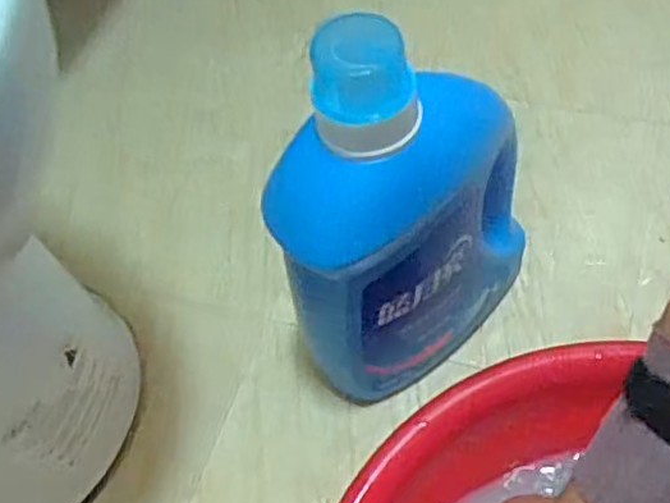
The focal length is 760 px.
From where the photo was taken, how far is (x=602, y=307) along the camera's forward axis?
0.610 m

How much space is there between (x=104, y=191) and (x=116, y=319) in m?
0.140

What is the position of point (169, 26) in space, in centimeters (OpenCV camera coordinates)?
(-17.7, -24.3, 85.1)

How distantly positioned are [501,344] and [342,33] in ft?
1.006

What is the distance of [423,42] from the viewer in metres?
0.790

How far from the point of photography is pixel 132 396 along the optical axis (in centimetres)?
61.2

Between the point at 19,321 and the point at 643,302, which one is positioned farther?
the point at 643,302

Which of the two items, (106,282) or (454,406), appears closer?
(454,406)

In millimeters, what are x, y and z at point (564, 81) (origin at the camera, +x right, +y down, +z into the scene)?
(228, -169, 743)

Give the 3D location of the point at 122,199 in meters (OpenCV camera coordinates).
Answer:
(-0.197, -0.048, 0.734)

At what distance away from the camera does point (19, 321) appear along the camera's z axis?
524 millimetres

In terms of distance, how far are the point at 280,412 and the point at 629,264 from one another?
1.041 feet

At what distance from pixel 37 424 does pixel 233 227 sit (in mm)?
257

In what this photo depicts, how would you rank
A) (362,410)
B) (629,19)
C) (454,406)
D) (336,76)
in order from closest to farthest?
(336,76)
(454,406)
(362,410)
(629,19)

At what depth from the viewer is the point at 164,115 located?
77.9 cm

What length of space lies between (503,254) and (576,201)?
136 mm

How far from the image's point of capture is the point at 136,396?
2.022 feet

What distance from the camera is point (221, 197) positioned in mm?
737

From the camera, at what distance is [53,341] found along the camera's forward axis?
0.544 m

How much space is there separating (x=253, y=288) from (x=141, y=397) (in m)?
0.130

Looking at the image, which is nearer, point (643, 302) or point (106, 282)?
point (643, 302)

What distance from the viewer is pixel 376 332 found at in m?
0.513

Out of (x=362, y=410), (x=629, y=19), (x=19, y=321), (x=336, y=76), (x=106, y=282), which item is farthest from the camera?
(x=629, y=19)
